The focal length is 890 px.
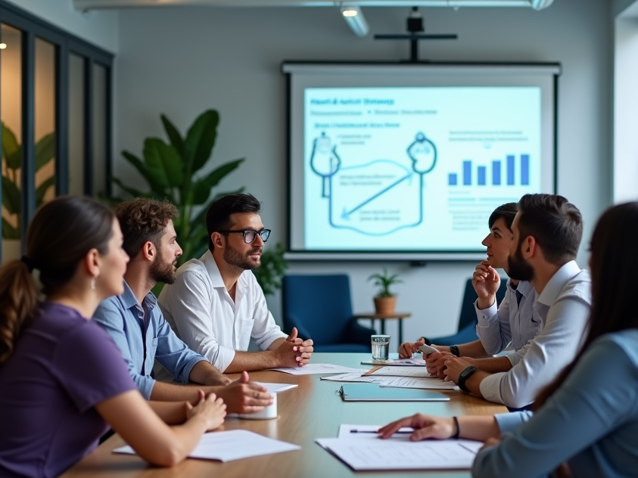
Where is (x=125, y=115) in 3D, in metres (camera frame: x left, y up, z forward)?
(1.61, 1.03, 7.35)

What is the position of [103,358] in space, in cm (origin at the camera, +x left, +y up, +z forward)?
(44, -24, 181)

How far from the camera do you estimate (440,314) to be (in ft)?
23.7

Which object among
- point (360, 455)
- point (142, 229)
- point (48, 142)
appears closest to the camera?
point (360, 455)

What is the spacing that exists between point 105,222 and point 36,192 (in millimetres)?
4225

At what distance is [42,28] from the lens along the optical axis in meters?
5.93

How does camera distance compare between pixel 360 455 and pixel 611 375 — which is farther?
pixel 360 455

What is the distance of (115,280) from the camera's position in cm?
201

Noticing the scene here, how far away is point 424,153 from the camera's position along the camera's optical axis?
711 centimetres

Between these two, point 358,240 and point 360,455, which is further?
point 358,240

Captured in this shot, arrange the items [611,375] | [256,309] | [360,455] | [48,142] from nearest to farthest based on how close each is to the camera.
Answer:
[611,375], [360,455], [256,309], [48,142]

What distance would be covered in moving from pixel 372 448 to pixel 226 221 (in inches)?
71.0

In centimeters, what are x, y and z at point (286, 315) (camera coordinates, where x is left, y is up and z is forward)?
(23, -55, 637)

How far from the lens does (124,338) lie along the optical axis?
2637 millimetres

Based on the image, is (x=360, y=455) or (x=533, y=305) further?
(x=533, y=305)

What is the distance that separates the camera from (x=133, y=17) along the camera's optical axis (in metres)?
7.31

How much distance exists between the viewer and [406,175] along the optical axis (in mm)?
7115

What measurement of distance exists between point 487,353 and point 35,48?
3.86 metres

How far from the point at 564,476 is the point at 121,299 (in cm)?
138

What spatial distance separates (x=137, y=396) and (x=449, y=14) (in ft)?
19.3

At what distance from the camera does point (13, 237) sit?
5.61 m

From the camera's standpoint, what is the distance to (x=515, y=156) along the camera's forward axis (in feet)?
23.2

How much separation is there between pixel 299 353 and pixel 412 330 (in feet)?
13.3
